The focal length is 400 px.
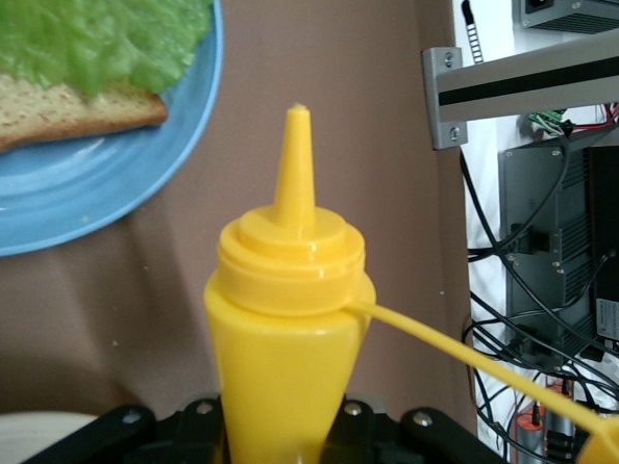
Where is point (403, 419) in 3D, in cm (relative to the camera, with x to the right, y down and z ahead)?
(2.7, 5.4, 11.4)

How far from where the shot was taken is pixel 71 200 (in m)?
0.174

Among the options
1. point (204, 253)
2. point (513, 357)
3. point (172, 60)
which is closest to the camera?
point (172, 60)

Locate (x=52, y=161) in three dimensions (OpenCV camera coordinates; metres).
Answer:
(-0.111, -0.031, 0.176)

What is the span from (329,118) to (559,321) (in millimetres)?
319

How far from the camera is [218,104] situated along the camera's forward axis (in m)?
0.224

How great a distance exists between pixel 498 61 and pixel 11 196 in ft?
0.951

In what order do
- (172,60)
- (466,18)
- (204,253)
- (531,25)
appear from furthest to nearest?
(531,25) > (466,18) > (204,253) > (172,60)

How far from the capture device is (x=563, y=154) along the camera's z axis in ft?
1.175

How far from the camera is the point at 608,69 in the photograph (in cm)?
22.3

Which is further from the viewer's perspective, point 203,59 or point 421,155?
point 421,155

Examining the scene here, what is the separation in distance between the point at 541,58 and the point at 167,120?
22.7 centimetres

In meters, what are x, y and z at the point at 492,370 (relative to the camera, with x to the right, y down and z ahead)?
(0.043, 0.033, 0.094)

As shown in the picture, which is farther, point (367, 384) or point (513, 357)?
point (513, 357)

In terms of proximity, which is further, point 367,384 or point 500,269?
point 500,269

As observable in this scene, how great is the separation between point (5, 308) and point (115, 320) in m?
0.045

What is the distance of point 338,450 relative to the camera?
93 millimetres

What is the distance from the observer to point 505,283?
17.39 inches

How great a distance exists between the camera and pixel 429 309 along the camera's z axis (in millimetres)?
356

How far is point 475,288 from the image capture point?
1.336 ft

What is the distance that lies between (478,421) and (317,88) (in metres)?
0.389

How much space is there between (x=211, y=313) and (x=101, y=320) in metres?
0.134

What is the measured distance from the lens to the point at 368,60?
283mm
